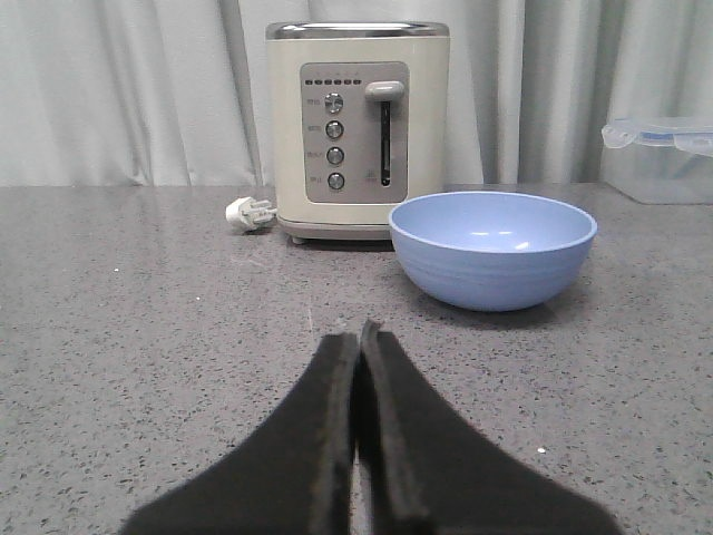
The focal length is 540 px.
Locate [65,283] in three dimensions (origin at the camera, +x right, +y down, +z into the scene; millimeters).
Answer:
(-218, 30, 410)

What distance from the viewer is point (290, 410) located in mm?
85

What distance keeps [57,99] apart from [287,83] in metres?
0.416

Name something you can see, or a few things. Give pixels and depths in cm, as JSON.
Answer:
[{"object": "loose plug", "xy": [247, 213], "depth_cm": 49.7}, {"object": "cream toaster", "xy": [357, 127], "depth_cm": 42.0}]

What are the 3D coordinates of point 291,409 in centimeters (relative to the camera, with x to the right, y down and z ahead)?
(-1.0, 2.6, 8.5)

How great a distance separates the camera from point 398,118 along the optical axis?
41.6 centimetres

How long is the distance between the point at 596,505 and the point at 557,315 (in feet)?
1.001

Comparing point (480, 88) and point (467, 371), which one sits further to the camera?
point (480, 88)

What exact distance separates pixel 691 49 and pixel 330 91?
1.655 feet

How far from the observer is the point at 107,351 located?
317 millimetres

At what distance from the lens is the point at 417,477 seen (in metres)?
0.064

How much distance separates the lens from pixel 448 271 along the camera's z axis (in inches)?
12.57

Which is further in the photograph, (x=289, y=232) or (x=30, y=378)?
(x=289, y=232)

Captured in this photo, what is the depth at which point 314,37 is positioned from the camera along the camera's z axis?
405 mm

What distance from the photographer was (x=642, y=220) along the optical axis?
529 millimetres

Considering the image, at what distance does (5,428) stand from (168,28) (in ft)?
1.707

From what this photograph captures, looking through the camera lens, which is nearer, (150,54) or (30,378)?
(30,378)

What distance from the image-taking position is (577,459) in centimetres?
22.7
